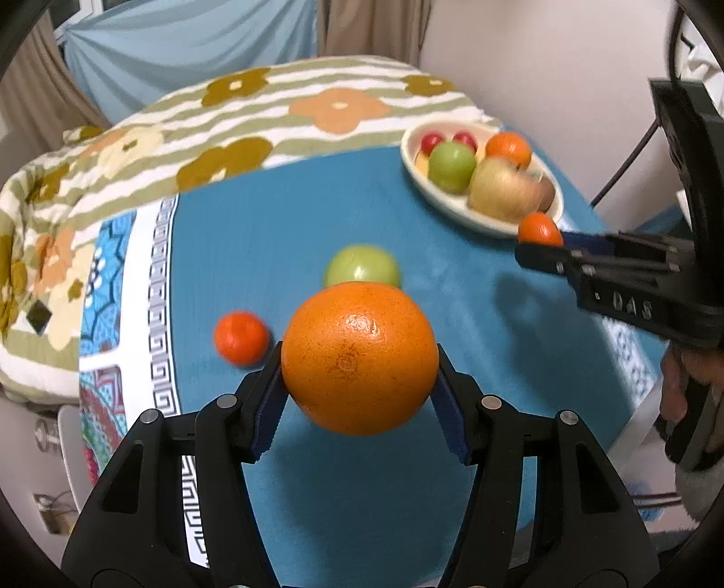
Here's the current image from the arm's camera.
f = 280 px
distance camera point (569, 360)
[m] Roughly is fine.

0.20 m

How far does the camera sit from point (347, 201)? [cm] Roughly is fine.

27 cm

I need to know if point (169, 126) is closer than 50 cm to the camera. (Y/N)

N

